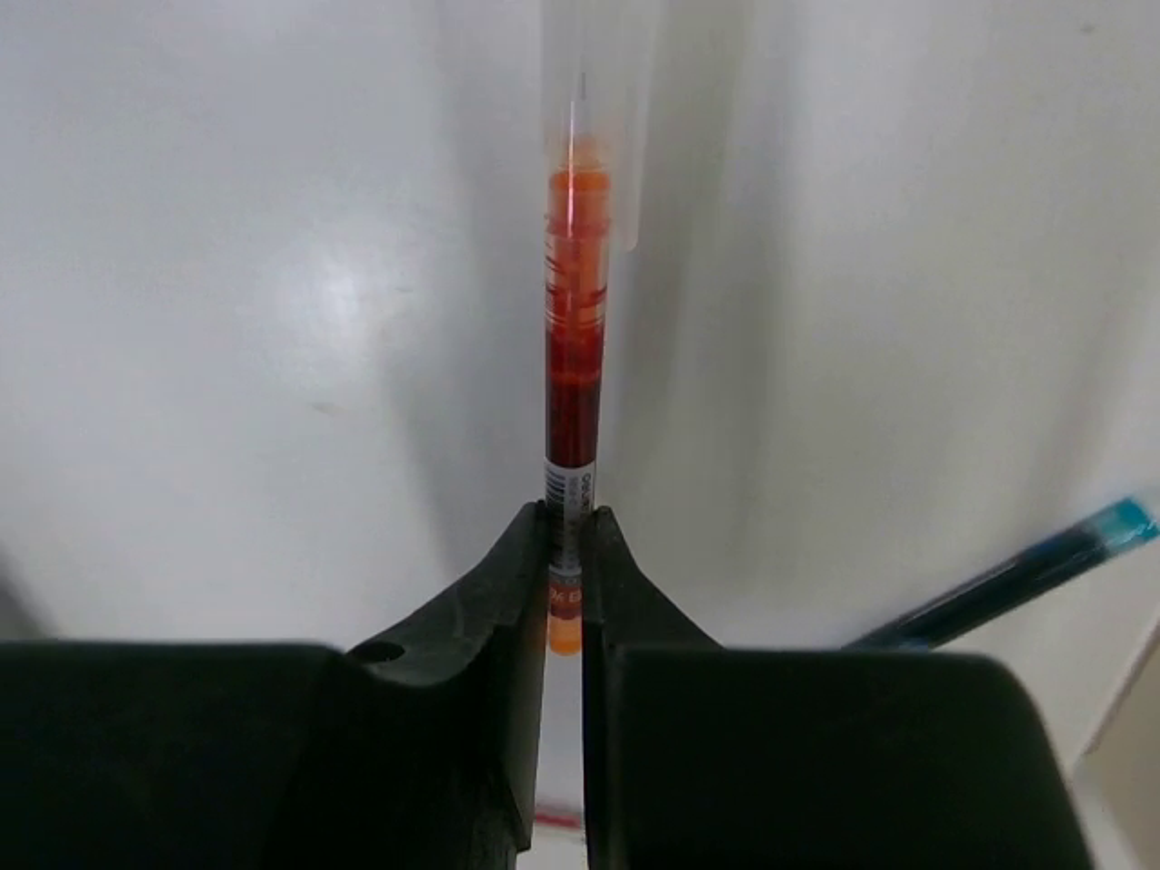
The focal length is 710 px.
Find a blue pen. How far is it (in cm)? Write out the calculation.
Position in the image: (1121, 526)
Edge pixels: (1001, 564), (1021, 604)
Apparent size = sqrt((1021 - 1001)^2 + (604 - 564)^2) = 45 px
True size: about 1.1 cm
Distance = focal length * true size / apparent size = 710 * 1.1 / 45 = 17.4 cm
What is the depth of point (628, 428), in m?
0.163
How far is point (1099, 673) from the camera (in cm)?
20.2
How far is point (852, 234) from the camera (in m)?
0.135
